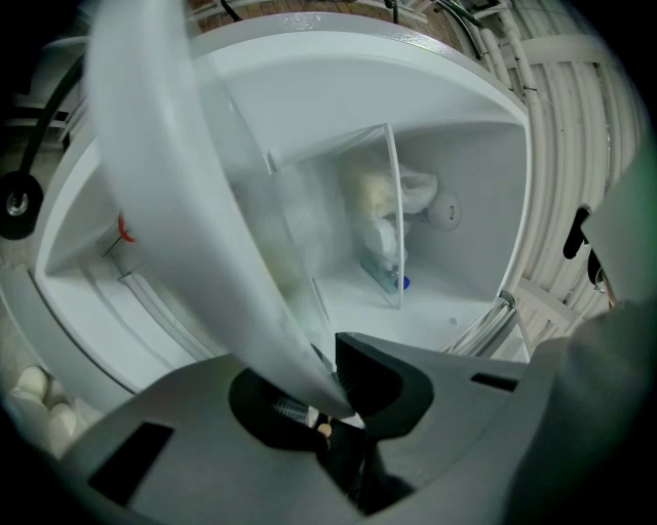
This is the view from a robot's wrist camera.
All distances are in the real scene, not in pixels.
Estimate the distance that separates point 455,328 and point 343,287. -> The distance is about 0.344 m.
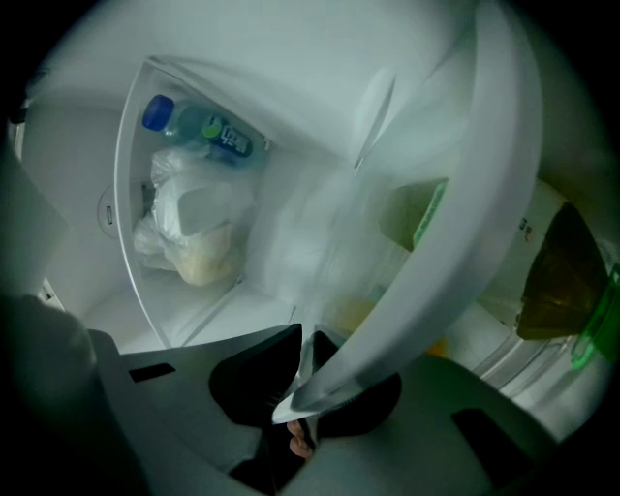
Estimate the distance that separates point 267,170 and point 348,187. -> The distance is about 0.187 m.
